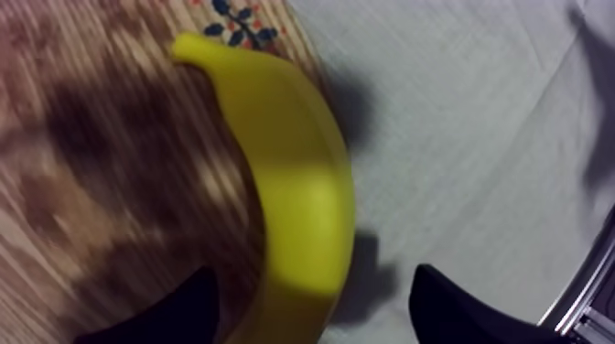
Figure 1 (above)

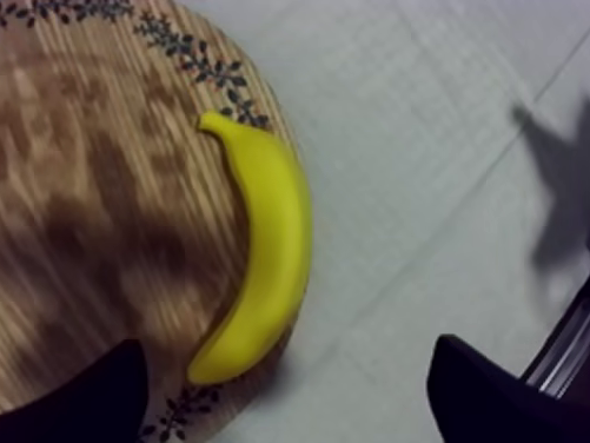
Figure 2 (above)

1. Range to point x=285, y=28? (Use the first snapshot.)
Estimated at 6in.
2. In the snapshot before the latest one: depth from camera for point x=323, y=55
6in from the camera.
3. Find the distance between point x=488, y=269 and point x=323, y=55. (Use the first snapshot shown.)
My estimate is 7in.
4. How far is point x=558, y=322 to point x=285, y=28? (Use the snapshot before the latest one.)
Roughly 13in in a straight line.
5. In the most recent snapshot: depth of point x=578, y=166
Somewhere near 11in.
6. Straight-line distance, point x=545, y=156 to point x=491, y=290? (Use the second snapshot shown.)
Roughly 4in.
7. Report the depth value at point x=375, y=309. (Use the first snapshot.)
It's 8in away.
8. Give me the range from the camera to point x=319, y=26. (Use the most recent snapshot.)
The camera is 9in from point x=319, y=26.
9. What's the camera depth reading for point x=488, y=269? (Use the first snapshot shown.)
About 8in from the camera.
